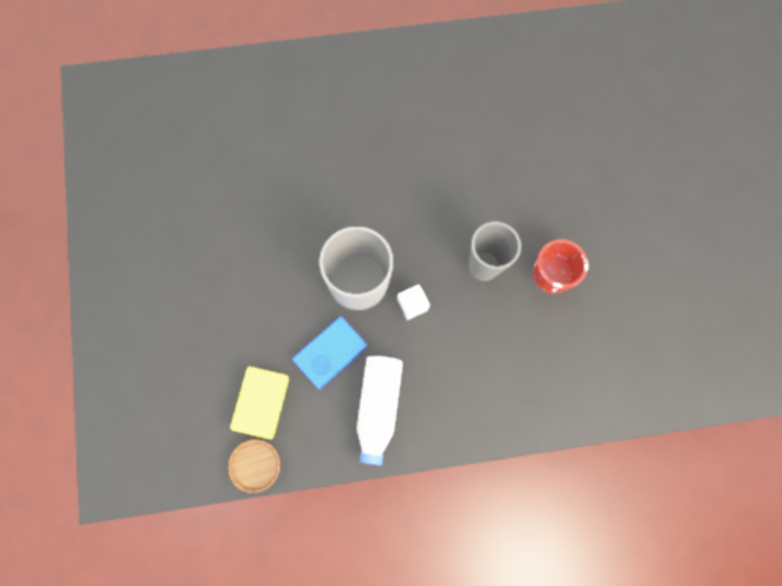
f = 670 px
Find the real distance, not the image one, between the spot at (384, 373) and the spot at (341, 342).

9 centimeters

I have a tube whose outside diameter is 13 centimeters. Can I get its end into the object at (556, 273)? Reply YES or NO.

NO

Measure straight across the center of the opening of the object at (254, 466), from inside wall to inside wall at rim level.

7 centimeters

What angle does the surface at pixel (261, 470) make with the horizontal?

0°

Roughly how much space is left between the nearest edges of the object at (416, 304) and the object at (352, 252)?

2 centimeters

